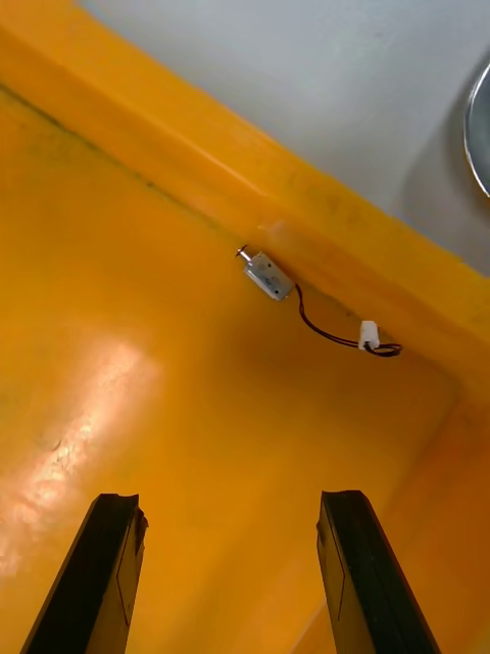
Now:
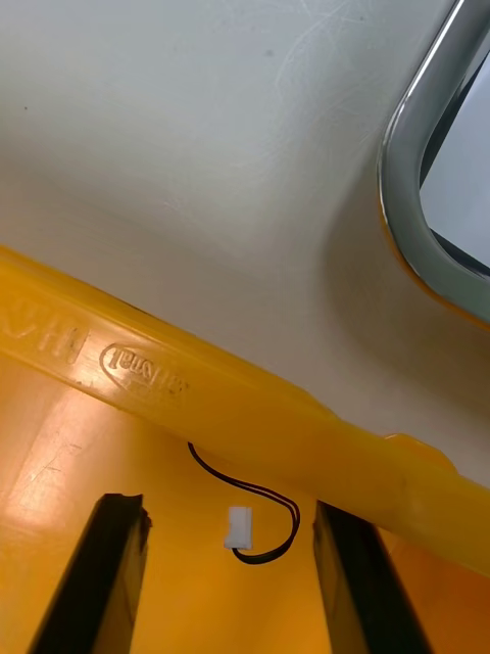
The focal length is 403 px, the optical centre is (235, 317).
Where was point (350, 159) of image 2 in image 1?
[431, 119]
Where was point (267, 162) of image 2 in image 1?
[369, 115]
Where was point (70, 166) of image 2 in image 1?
[222, 102]
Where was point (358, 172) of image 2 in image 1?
[436, 128]
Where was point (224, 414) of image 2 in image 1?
[377, 236]
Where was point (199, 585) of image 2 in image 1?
[284, 442]
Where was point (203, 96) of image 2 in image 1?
[326, 60]
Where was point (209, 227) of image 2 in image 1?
[321, 159]
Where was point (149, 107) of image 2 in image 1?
[285, 64]
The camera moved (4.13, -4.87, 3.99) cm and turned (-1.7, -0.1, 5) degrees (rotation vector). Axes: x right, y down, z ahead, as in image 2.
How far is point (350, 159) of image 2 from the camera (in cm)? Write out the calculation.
Same point in image 1: (431, 119)
Lens distortion: small
With the camera's turn undone = (431, 119) rotated by (1.7, 0.1, -5) degrees = (416, 87)
Shift in y = 87 - 159 = -72 px
Pixels from centre = 87 - 317 = -230 px
Depth = (focal length × move down - pixels from centre × move ahead) / shift = (403 × (-4.87) - (-230) × 3.99) / (-72) = (-1962.61 - (-917.7)) / (-72) = -1044.91 / (-72) = 14.5 cm
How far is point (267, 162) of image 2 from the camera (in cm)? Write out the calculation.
Same point in image 1: (369, 115)
Lens distortion: small
With the camera's turn undone = (369, 115) rotated by (1.7, 0.1, -5) degrees = (353, 88)
Shift in x = 353 - 267 = 86 px
Pixels from centre = 353 - 235 = 118 px
Depth = (focal length × move right - pixels from centre × move ahead) / shift = (403 × 4.13 - 118 × 3.99) / 86 = (1664.39 - 470.82) / 86 = 1193.57 / 86 = 13.9 cm
